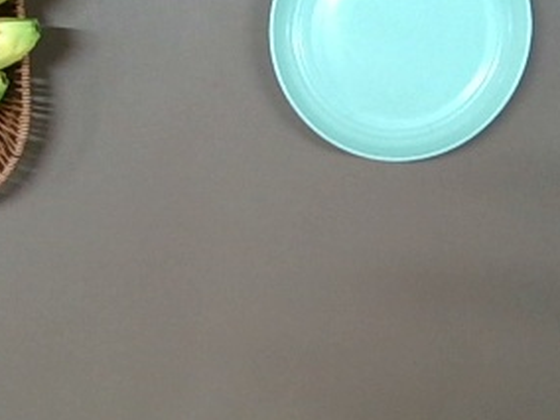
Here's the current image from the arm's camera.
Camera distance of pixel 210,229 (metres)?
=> 0.659 metres
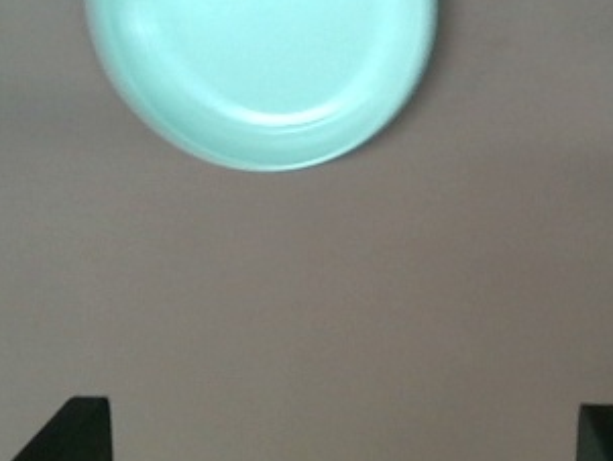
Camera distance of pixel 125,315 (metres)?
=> 0.581 metres
